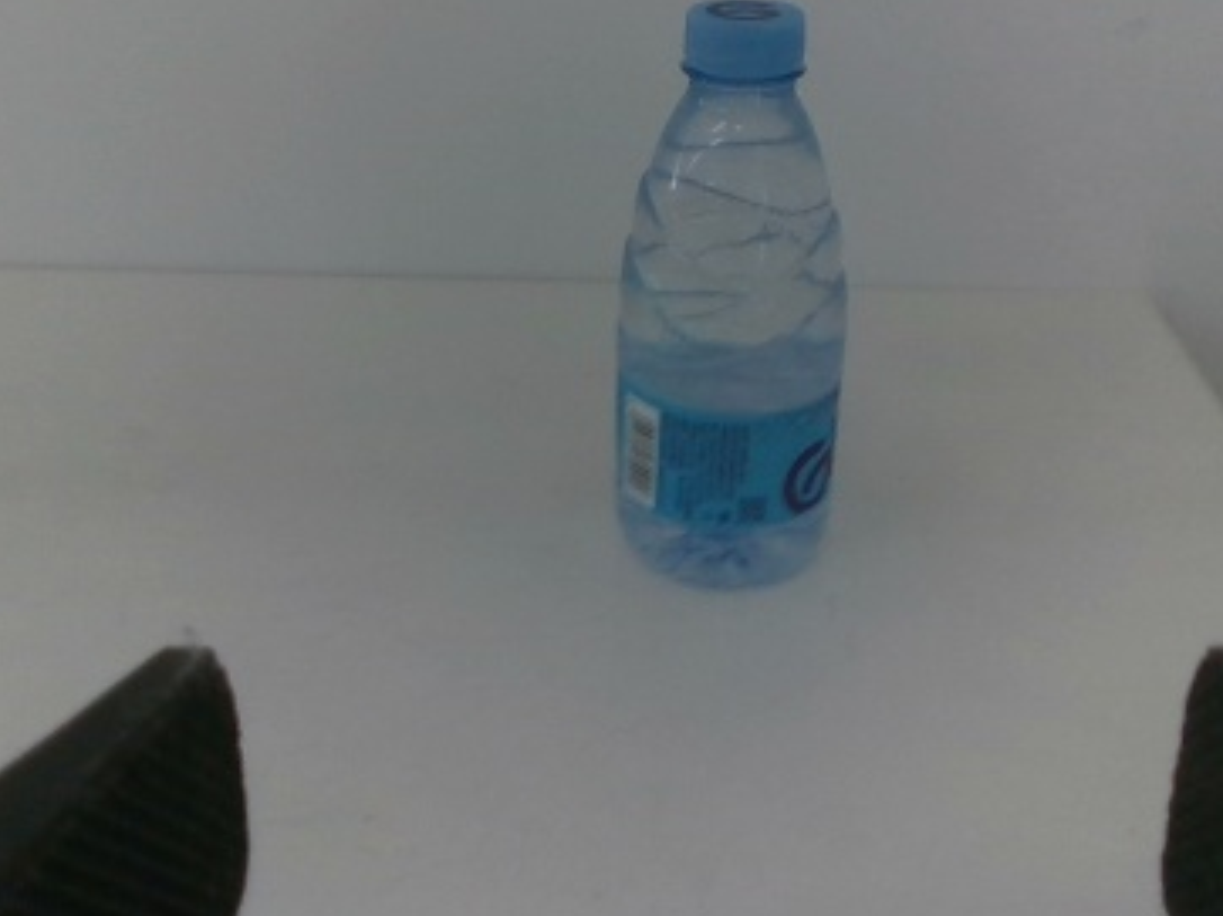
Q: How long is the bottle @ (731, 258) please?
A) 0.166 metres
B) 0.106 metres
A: A)
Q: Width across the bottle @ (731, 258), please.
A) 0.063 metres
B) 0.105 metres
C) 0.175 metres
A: A)
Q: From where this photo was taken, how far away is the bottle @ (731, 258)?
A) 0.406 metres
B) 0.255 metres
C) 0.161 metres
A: A)
